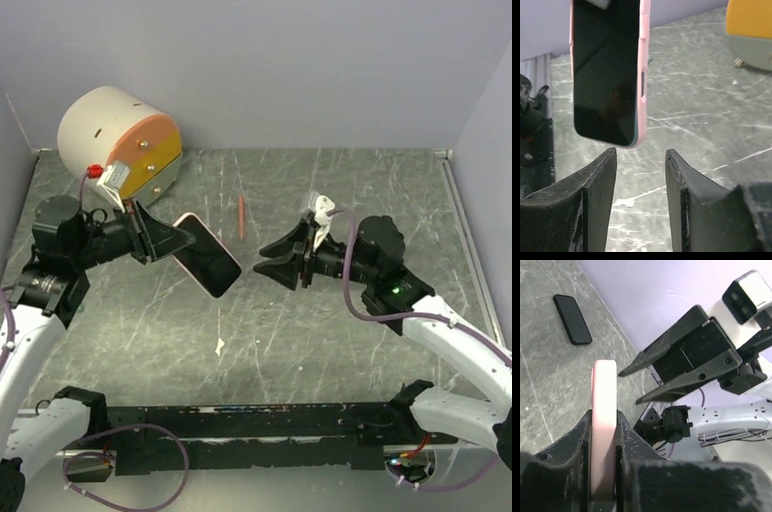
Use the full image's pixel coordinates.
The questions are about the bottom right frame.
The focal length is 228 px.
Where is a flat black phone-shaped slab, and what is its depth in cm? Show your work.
Position in the image: (573, 318)
Opposite edges: (562, 295), (583, 344)
Size in the image = sqrt((583 - 562)^2 + (344 - 295)^2) = 53 px
Physical size: about 15.3 cm
Depth = focal length * physical size / size in the image = 228 * 15.3 / 53 = 65.8 cm
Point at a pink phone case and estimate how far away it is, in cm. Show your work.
Position in the image: (603, 417)
Opposite edges: (591, 430), (615, 431)
Size in the image = sqrt((615 - 591)^2 + (431 - 430)^2) = 24 px
Physical size: about 1.1 cm
Depth = focal length * physical size / size in the image = 228 * 1.1 / 24 = 10.5 cm
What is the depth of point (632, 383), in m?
0.734
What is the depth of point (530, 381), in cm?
47.1
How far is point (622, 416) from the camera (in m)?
0.127
